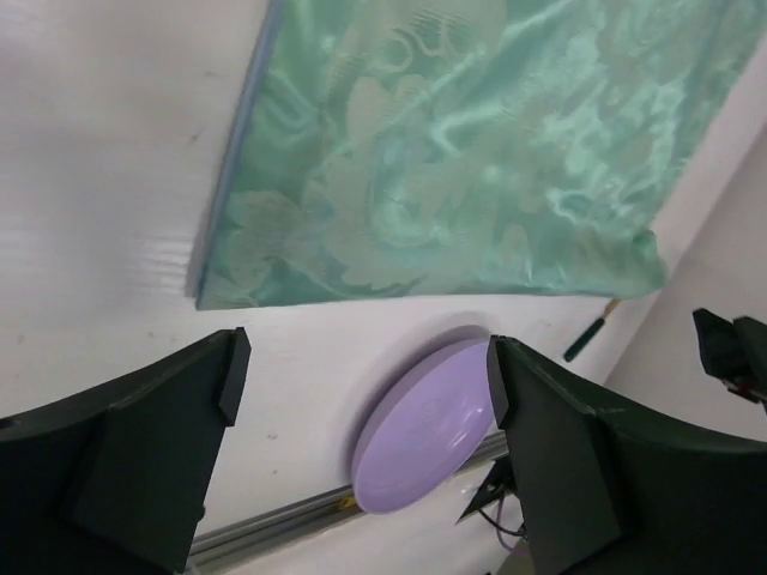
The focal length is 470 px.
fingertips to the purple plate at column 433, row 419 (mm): 338
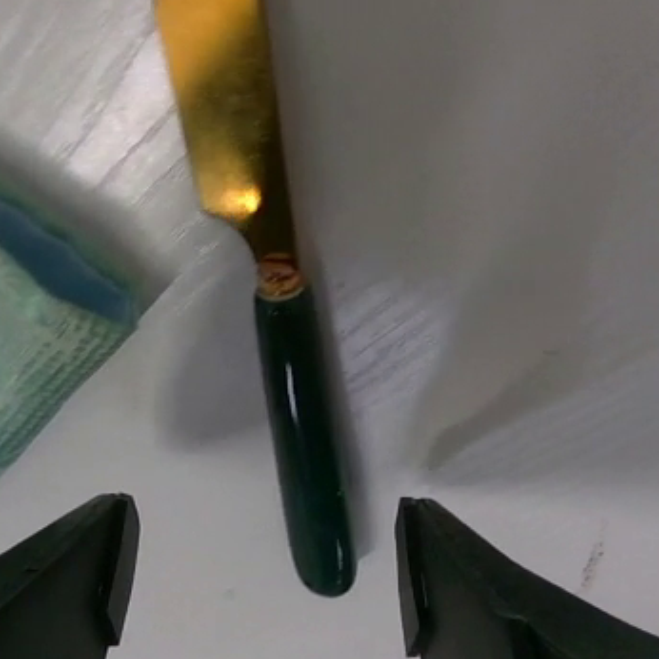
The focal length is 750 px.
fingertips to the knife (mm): 89
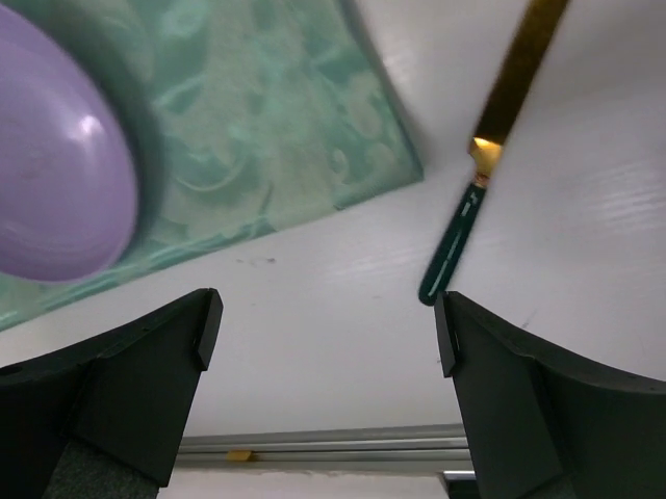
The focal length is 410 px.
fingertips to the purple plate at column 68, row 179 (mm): 258
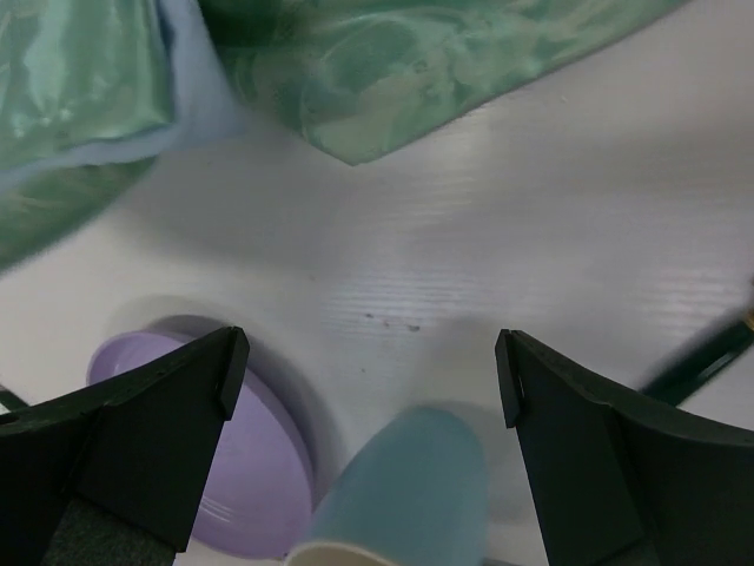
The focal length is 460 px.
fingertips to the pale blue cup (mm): 90
